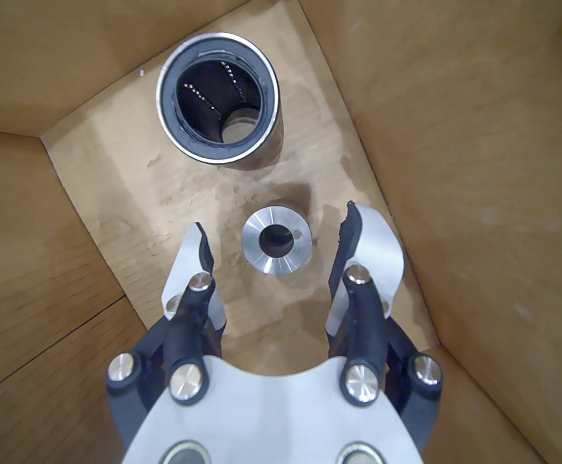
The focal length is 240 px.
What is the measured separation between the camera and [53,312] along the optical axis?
0.136m

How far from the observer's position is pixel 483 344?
4.43 inches

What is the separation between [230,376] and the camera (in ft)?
0.206

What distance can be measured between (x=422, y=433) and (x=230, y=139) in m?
0.172

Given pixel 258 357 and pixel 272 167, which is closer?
pixel 272 167

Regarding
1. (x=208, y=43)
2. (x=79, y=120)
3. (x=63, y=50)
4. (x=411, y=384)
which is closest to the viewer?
(x=411, y=384)

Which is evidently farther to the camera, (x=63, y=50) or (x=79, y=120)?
(x=79, y=120)

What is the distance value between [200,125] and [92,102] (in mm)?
111

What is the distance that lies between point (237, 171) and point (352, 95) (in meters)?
0.089

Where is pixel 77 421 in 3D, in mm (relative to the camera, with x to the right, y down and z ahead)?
(-115, 107, 123)

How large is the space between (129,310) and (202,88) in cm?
17.7

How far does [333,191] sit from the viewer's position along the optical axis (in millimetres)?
162

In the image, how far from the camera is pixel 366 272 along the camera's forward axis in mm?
85

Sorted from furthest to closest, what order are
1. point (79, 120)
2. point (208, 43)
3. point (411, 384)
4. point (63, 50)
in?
point (79, 120) > point (63, 50) > point (208, 43) > point (411, 384)

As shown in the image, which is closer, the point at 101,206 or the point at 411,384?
the point at 411,384

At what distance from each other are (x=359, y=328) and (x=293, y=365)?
0.493ft

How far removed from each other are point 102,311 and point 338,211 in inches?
7.25

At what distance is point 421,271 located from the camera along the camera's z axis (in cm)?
15.5

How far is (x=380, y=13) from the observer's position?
7.5cm

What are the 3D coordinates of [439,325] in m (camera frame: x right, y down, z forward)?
(0.116, 0.069, 0.165)

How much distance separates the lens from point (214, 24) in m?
0.142

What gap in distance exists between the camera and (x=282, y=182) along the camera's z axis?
0.536 feet

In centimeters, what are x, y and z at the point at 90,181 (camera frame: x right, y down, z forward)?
(-14.5, -3.8, 17.0)
